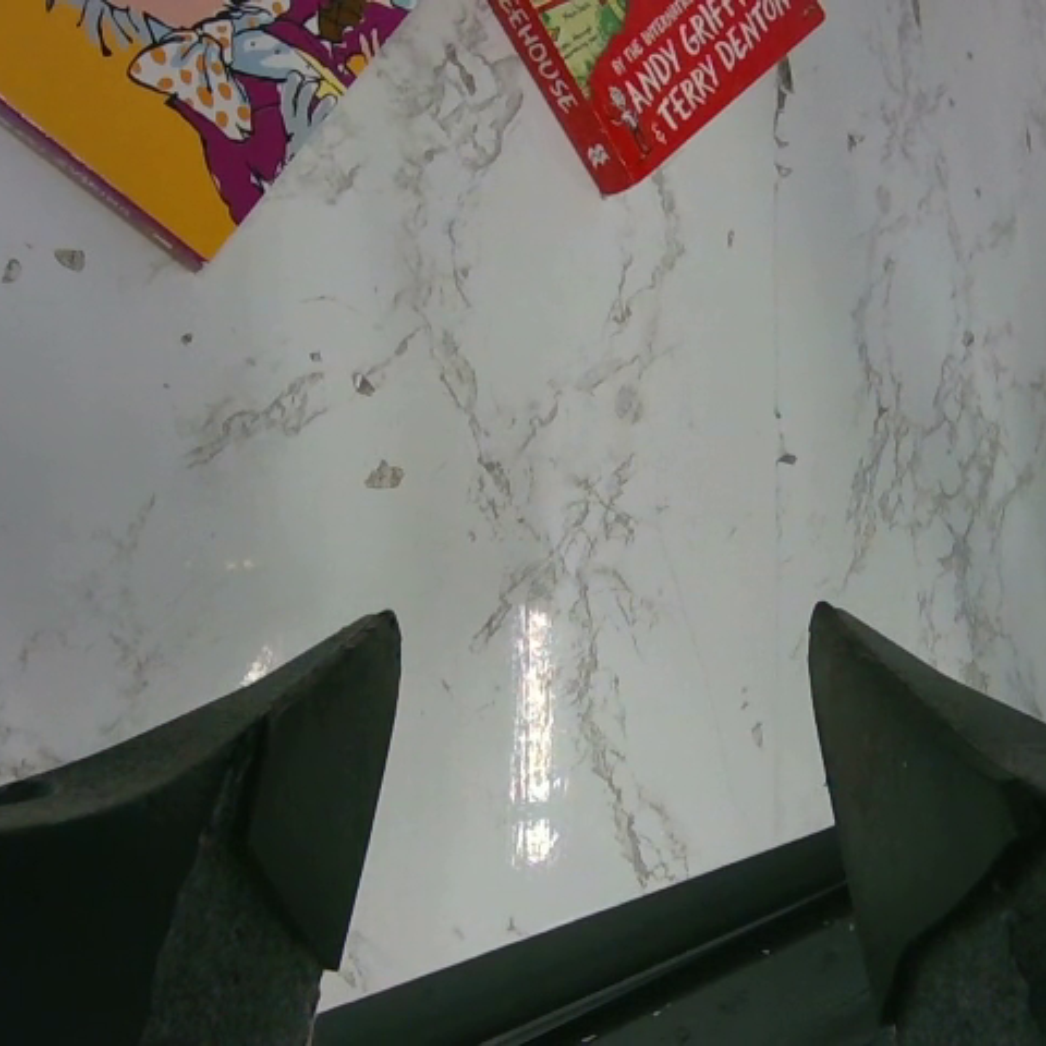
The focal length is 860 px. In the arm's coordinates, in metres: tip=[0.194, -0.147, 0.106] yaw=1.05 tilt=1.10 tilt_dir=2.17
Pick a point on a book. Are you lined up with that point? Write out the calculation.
Book: pixel (175, 107)
Where the gripper would land if lowered vertically: (359, 614)
Error right in the image ≈ -0.053 m
Error up in the image ≈ 0.112 m
Image right, in the arm's axes = (cos(yaw), sin(yaw)) = (cos(1.05), sin(1.05)) = (0.498, 0.867)
Image up, in the arm's axes = (-sin(yaw), cos(yaw)) = (-0.867, 0.498)
Move = error right × image right + error up × image up = -0.053 × (0.498, 0.867) + 0.112 × (-0.867, 0.498) = (-0.123, 0.010) m
New position = tip + move = (0.194, -0.147) + (-0.123, 0.010) = (0.071, -0.137) m
Length of the move = √((-0.123)² + 0.010²) = 0.123 m
Lined up (within 0.02 m)? 0.123 ≥ 0.02, so no
